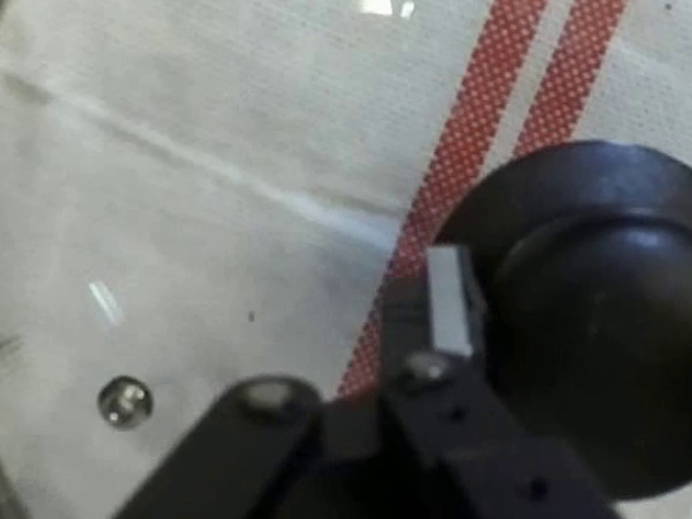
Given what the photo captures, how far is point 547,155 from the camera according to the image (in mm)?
170

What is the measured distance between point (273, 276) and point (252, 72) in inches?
1.58

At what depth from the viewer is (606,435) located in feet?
0.51

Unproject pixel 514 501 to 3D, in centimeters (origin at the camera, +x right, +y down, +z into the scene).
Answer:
(1.5, 2.2, 9.5)

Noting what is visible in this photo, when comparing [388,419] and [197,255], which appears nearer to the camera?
[388,419]

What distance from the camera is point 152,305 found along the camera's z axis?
0.682 ft

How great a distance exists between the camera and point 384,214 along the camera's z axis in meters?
0.20

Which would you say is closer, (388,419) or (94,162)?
(388,419)

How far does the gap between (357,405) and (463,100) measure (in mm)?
88

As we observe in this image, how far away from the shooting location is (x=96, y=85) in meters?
0.20

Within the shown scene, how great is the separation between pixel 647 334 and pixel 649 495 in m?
0.03

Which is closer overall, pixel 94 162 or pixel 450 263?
pixel 450 263

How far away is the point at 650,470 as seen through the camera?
15.6 cm

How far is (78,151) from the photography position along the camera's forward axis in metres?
0.20

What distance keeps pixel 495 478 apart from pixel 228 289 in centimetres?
11.6

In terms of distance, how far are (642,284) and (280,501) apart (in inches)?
2.72

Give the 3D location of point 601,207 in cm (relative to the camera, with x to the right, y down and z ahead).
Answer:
(3.9, -0.8, 15.6)

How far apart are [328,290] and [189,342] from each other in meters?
0.03

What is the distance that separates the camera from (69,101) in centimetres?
20.0

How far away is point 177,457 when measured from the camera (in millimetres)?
109

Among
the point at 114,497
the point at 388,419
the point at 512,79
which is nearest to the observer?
the point at 388,419

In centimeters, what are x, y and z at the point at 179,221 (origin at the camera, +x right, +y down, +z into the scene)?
(-3.2, -0.8, 20.4)

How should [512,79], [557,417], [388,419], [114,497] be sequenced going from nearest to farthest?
[388,419] → [557,417] → [512,79] → [114,497]
